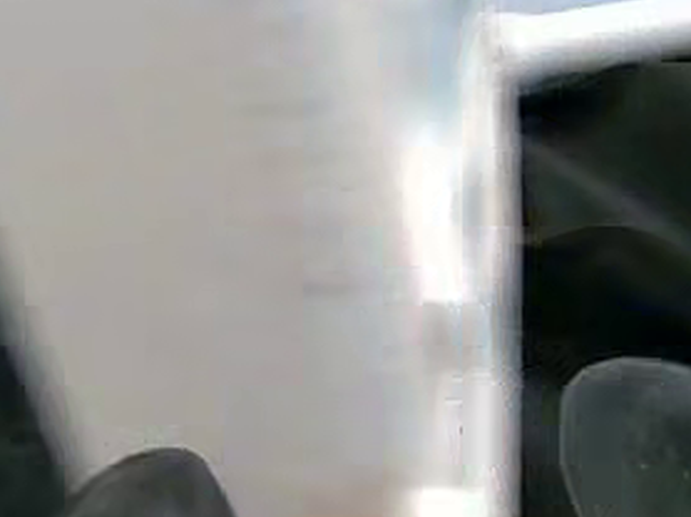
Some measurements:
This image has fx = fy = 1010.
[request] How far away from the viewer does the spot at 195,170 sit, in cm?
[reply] 8.8 cm.
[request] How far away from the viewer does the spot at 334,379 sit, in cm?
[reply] 9.5 cm.
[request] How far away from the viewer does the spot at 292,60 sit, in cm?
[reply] 8.6 cm.
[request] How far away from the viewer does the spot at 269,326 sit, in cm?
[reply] 9.3 cm.
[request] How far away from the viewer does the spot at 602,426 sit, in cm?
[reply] 9.1 cm.
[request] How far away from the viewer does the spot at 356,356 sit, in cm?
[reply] 9.5 cm.
